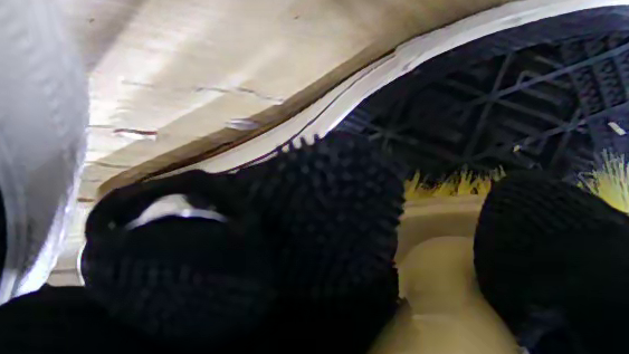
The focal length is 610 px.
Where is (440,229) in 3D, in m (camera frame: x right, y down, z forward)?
(0.020, 0.009, 0.110)

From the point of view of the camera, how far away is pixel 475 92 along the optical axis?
0.210 m

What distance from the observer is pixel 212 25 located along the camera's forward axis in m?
0.164

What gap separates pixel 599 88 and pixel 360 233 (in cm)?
17.0

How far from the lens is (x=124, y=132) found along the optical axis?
0.213 m

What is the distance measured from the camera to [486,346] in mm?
74

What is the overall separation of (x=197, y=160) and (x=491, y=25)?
12.4 centimetres

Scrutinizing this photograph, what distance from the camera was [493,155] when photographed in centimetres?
22.4

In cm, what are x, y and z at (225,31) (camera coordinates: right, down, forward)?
(-2.5, -4.1, 17.1)

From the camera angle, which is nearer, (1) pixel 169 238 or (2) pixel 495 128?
(1) pixel 169 238

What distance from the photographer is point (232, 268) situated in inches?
2.43

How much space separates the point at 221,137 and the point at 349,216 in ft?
0.600

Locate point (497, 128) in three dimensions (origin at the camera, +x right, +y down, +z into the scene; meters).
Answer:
(0.058, -0.016, 0.219)

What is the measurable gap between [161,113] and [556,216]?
15.1 cm

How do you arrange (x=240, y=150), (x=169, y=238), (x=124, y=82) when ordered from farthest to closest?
1. (x=240, y=150)
2. (x=124, y=82)
3. (x=169, y=238)

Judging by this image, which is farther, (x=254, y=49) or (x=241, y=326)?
(x=254, y=49)

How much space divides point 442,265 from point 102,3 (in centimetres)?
9.6

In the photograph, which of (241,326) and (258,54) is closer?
(241,326)

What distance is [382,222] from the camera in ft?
0.243

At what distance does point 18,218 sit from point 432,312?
6.1 cm

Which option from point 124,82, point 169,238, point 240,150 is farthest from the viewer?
point 240,150

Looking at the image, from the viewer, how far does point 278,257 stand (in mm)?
72

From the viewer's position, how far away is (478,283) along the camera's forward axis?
0.303ft
